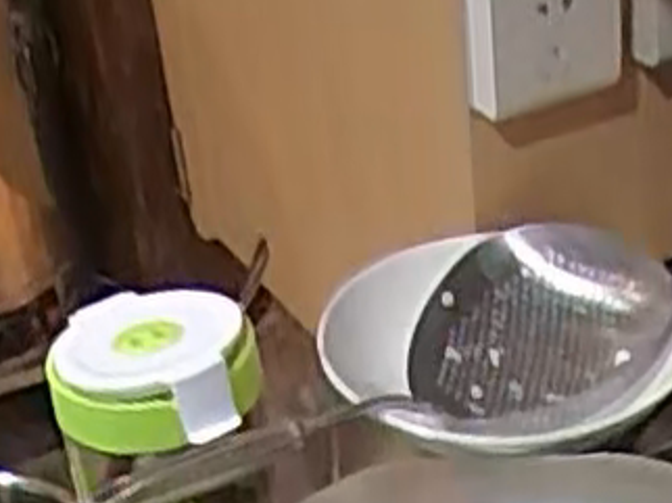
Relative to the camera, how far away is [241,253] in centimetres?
190.7

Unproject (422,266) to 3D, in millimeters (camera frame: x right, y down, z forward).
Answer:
(55, 9, 957)

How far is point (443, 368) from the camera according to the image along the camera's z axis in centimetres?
92.6

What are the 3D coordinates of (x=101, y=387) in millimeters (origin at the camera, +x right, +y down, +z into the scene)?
(-124, 71, 788)

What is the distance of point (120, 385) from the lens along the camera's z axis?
2.588ft

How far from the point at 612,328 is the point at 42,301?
43.52 inches

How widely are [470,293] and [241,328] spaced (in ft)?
0.70

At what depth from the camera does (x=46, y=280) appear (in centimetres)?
190.8

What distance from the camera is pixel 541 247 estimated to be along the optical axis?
3.120 feet

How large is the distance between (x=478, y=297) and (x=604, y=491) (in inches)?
8.18

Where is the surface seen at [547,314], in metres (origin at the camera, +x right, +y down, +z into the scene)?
(0.134, 0.040, 0.948)

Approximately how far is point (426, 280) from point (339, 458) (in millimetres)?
178

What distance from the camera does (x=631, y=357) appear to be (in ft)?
2.88

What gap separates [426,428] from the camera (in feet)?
2.68

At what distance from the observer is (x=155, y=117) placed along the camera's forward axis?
182.9cm

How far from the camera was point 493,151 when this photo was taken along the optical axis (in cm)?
100.5
